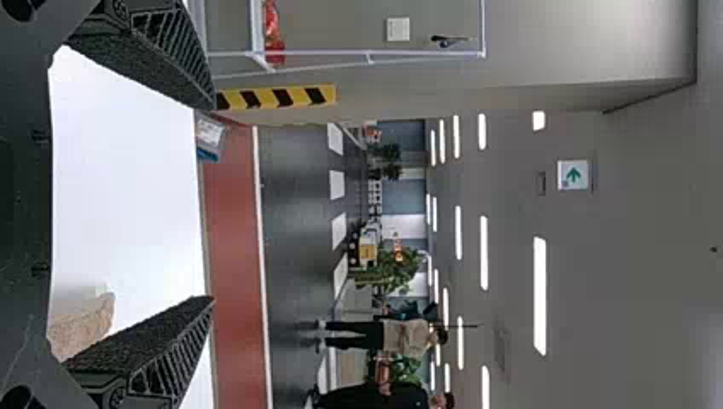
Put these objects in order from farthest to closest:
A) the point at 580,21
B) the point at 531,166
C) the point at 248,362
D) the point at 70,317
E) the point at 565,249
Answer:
1. the point at 531,166
2. the point at 565,249
3. the point at 248,362
4. the point at 580,21
5. the point at 70,317

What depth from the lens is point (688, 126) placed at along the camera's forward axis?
1.965 m

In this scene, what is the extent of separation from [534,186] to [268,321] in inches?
122.80

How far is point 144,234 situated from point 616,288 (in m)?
3.106

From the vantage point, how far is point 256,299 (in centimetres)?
298.5

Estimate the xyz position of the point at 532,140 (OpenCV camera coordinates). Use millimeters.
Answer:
(1900, -693, 4086)

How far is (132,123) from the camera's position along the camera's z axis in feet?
1.419

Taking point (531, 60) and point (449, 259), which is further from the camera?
point (449, 259)

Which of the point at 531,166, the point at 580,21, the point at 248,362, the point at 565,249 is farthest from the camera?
the point at 531,166

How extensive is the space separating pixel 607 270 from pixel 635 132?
3.409 ft

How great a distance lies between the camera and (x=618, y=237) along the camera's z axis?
261.5cm

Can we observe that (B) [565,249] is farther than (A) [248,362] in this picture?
Yes

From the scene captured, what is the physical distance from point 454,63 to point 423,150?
7.822 meters

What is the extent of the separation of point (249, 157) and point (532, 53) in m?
2.080

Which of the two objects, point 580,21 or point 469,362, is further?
point 469,362

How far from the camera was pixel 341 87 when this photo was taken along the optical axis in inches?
81.37

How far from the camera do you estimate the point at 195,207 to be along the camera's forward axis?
1.826 ft

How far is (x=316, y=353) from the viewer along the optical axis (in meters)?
5.088

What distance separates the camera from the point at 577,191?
3.171m

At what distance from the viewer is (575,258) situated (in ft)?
10.588

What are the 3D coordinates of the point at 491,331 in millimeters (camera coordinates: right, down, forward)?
(2133, 2111, 6027)

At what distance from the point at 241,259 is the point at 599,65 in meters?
2.538

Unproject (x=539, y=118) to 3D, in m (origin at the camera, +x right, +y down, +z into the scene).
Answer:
(1.853, -0.881, 3.828)
